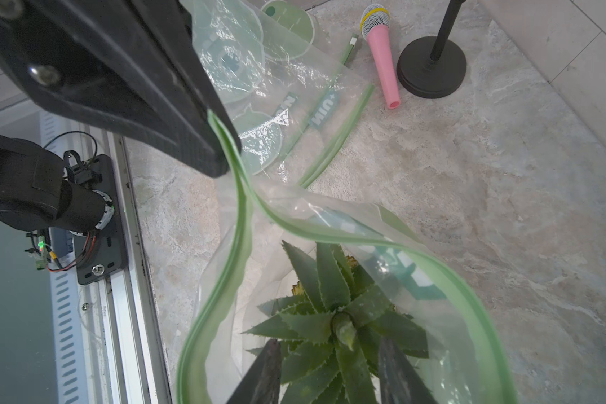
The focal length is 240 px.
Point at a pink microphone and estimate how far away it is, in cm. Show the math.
Location: (376, 17)
Edges: (372, 3), (385, 100)
Span in the image = √((385 − 372)² + (100 − 3)²) = 98 px
True span ≈ 16.7 cm
Distance = focal length × true span ÷ span in the image = 240 × 16.7 ÷ 98 = 40.9 cm
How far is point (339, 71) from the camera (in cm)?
42.7
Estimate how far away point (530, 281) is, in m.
0.328
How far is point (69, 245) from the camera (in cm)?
38.9
